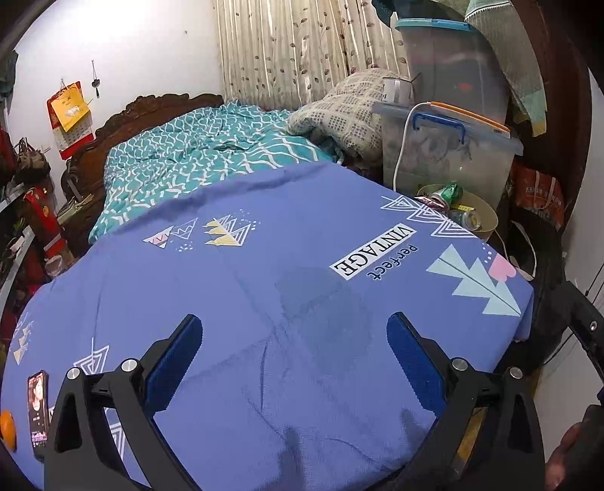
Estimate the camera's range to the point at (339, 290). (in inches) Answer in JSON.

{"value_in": 11}

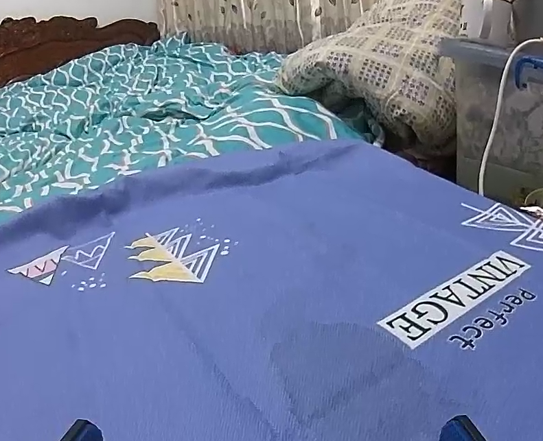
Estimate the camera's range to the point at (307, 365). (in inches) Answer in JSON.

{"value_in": 10}

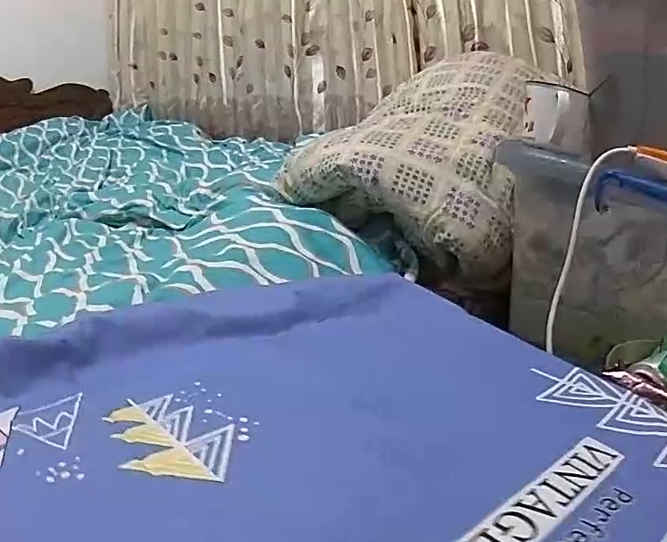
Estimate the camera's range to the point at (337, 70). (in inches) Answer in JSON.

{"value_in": 65}

